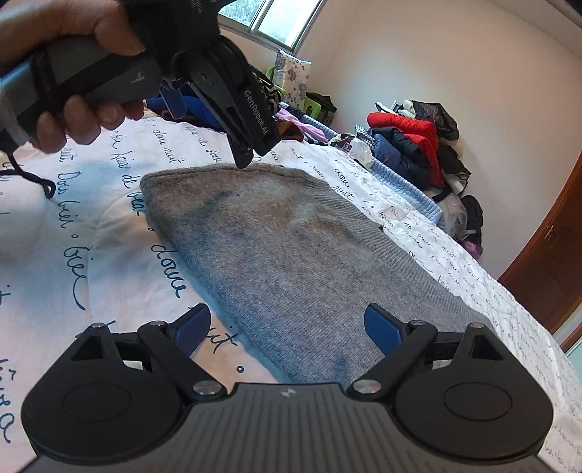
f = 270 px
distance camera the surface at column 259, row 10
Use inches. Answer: 65.0
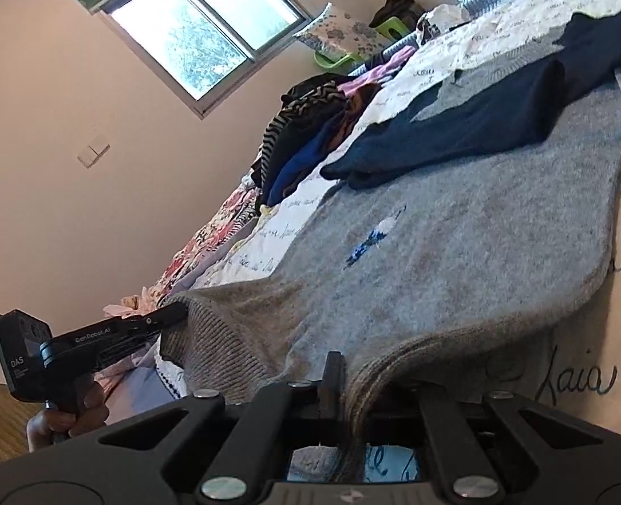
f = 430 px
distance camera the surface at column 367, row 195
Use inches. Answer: 19.8
